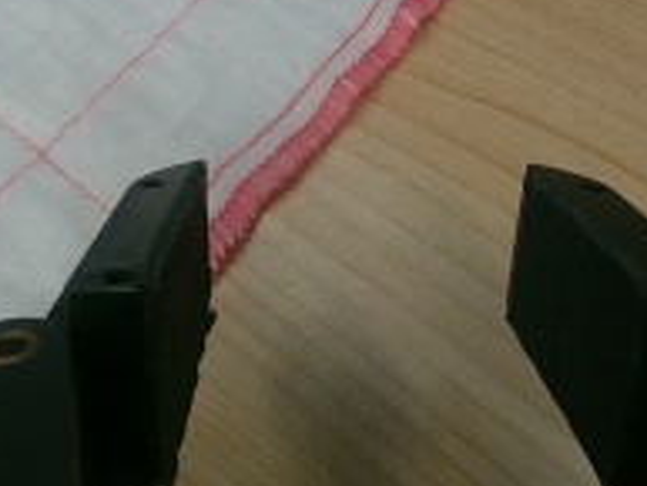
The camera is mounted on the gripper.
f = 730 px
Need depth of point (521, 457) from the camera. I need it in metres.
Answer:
0.124 m
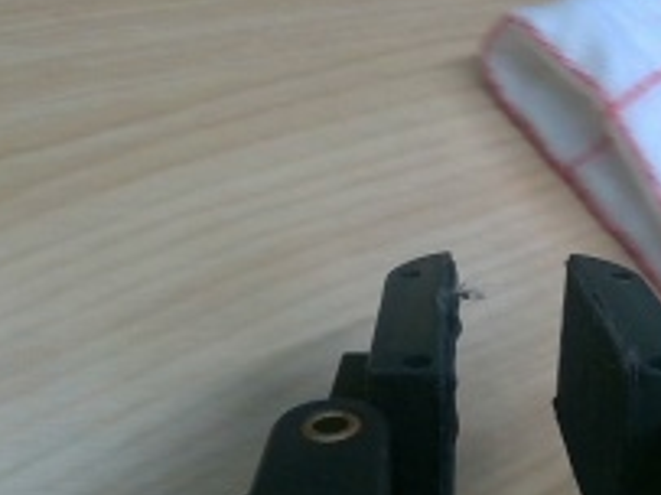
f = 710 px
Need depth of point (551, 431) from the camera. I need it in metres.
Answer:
0.126 m
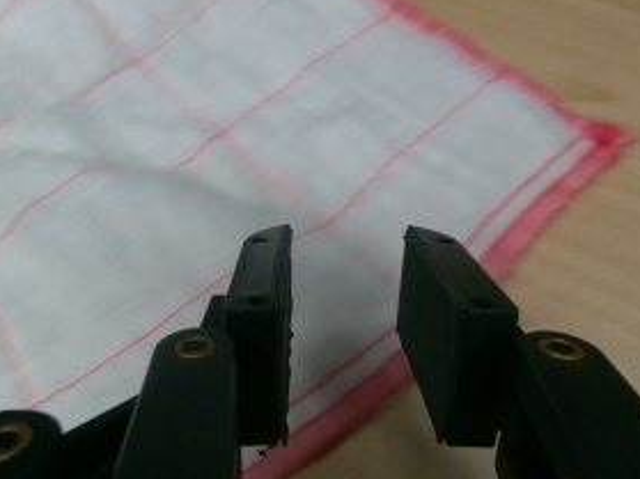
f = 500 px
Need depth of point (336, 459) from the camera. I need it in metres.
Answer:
0.114 m
